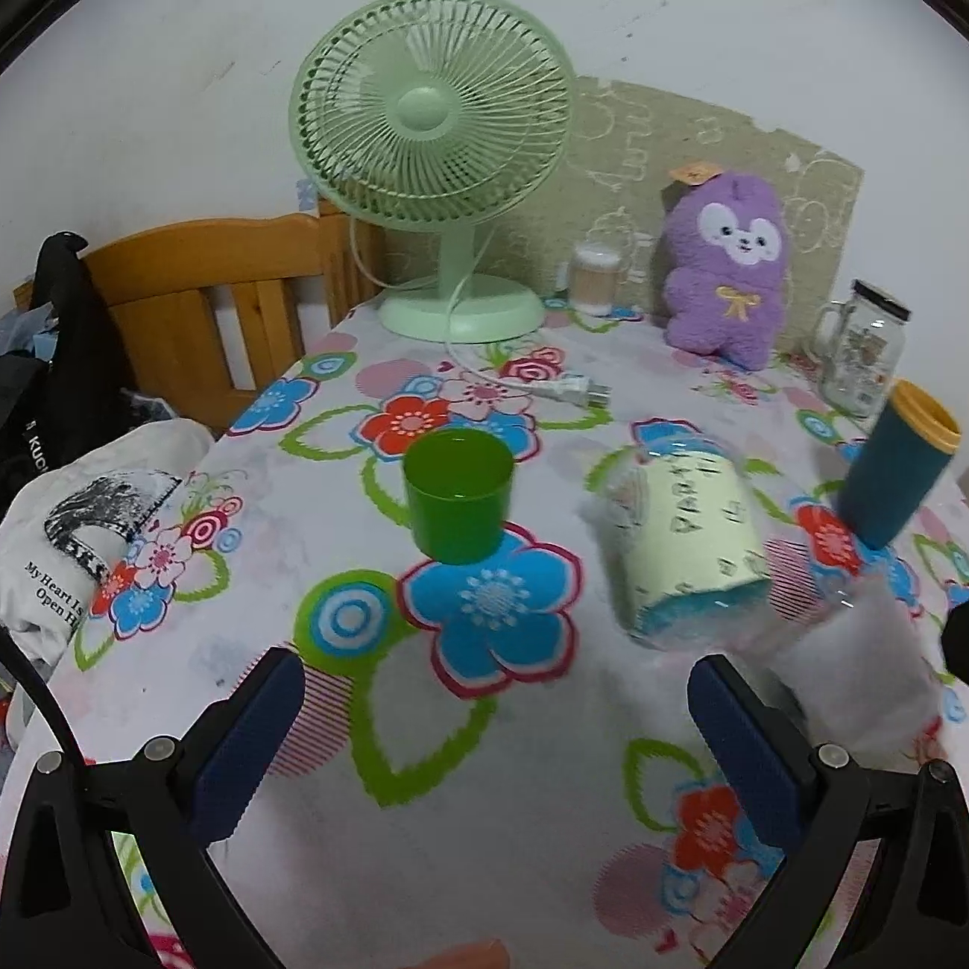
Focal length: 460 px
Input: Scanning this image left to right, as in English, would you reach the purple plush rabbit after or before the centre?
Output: after
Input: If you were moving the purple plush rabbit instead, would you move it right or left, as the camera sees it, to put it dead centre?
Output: left
